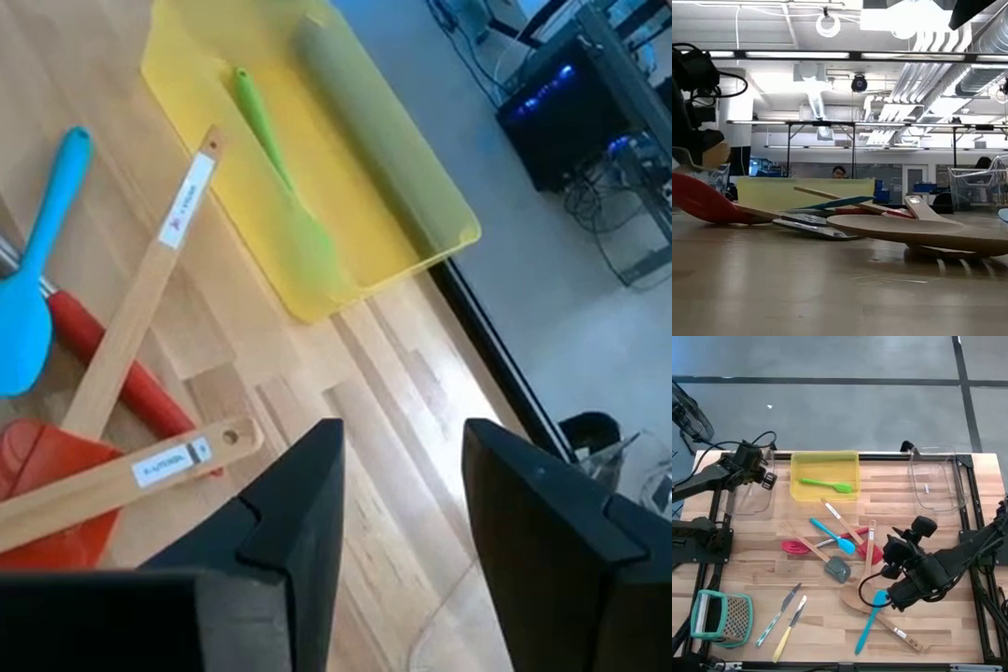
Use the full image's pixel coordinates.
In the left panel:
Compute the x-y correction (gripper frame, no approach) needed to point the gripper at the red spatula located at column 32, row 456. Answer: left 6.3 in / down 3.7 in
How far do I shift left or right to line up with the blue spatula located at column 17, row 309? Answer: left 6.8 in
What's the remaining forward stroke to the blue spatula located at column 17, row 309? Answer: approximately 7.0 in
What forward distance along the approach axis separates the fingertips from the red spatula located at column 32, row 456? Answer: approximately 5.6 in
